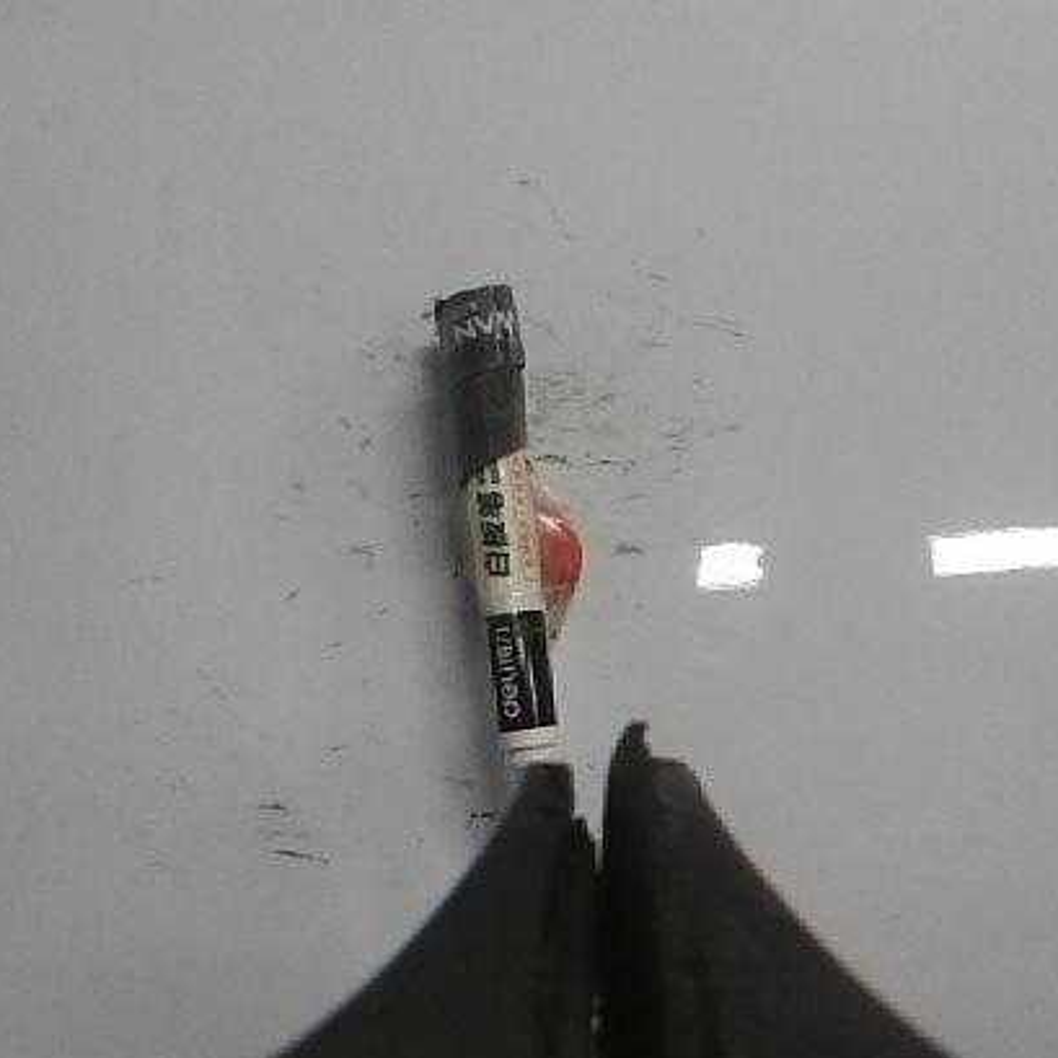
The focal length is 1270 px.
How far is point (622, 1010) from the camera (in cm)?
9.9
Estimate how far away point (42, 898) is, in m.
0.32
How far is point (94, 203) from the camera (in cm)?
33.4
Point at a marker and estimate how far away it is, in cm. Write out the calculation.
Pixel: (482, 342)
Opposite edges: (466, 530), (536, 521)
Apparent span = √((536 − 466)² + (530 − 521)²) = 71 px
True span ≈ 1.7 cm
Distance = focal length × true span / apparent span = 1270 × 1.7 / 71 = 30.4 cm
